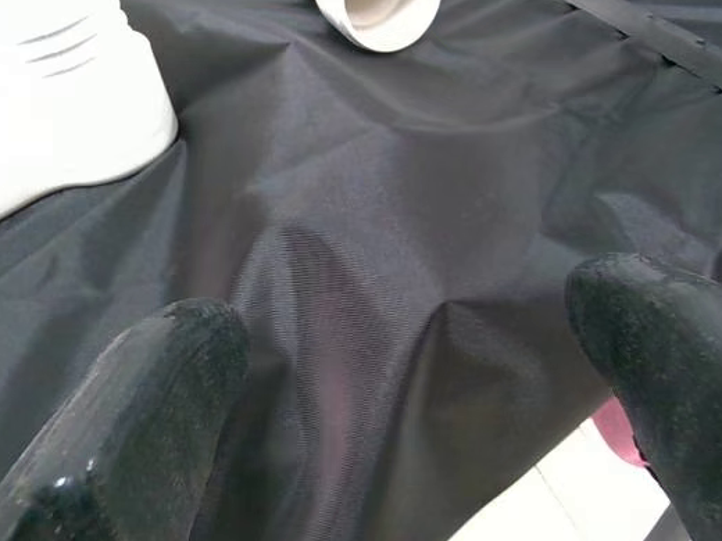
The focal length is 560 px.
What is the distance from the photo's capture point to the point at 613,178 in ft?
0.499

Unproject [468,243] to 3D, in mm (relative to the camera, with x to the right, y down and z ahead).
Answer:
(25, -6, 132)

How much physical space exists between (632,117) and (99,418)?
0.172m

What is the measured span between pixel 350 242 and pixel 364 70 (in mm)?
83

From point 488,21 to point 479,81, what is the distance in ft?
0.151

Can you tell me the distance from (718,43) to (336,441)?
0.637ft

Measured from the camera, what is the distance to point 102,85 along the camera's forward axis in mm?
148

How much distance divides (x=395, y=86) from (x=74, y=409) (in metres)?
0.141

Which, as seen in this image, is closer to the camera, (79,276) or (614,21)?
(79,276)

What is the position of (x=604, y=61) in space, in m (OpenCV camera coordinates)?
(0.086, -0.074, 0.195)

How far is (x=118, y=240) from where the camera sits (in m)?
0.148

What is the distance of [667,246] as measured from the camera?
0.136 m

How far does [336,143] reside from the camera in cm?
14.8

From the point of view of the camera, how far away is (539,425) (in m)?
0.124

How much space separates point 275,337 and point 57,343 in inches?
2.00

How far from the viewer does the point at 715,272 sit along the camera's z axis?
0.132m

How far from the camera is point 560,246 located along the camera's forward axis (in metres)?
0.134

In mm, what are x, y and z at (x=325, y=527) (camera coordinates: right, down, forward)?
(-6, 47, 104)

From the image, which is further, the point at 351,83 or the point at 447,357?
the point at 351,83

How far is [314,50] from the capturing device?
18.3 centimetres

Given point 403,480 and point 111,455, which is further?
point 403,480

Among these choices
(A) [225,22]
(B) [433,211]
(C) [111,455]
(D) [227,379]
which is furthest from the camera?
(A) [225,22]

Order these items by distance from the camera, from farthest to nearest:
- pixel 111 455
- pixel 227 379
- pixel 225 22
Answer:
1. pixel 225 22
2. pixel 227 379
3. pixel 111 455
